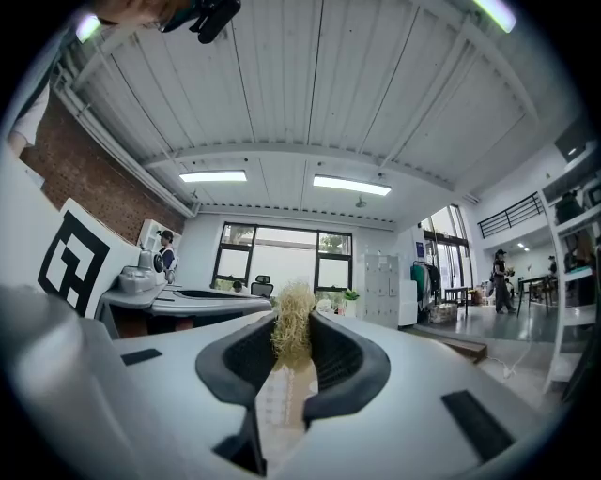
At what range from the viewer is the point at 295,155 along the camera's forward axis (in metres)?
1.70

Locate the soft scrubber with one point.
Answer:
[293,323]

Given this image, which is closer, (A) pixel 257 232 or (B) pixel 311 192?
(B) pixel 311 192

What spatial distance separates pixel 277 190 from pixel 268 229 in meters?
1.27

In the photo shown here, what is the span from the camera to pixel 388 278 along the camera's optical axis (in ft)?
9.11

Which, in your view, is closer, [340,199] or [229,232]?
[340,199]

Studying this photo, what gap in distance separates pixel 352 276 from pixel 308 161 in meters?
2.86

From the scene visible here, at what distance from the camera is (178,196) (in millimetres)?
3020

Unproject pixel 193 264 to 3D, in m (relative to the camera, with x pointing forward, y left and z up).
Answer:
(3.110, 2.609, -0.561)

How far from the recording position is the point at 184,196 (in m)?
3.04

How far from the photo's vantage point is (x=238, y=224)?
3767mm

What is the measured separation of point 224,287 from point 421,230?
6.13 meters

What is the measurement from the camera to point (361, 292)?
113.44 inches

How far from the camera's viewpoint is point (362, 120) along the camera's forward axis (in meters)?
1.26

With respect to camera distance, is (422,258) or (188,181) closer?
(188,181)

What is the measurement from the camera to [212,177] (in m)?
1.92

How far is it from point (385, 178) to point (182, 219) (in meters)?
4.87

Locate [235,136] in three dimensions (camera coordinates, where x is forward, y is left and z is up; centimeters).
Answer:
(159.5, 85.2, 147.3)
